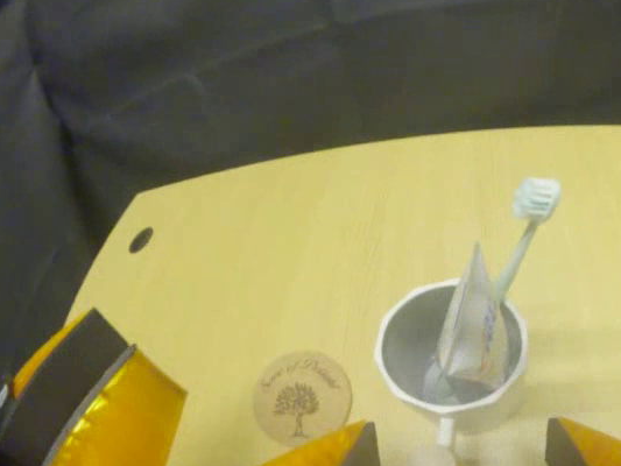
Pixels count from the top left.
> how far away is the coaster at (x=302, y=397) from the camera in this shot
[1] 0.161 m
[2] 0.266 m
2
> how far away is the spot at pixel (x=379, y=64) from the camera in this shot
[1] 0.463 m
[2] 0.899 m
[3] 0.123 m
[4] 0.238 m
1
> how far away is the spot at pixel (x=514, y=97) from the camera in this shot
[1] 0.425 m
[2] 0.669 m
1
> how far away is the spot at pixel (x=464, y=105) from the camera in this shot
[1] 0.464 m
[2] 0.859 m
1
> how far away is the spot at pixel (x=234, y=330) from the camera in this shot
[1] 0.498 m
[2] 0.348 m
2
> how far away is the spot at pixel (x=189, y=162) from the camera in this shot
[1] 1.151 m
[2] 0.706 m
2
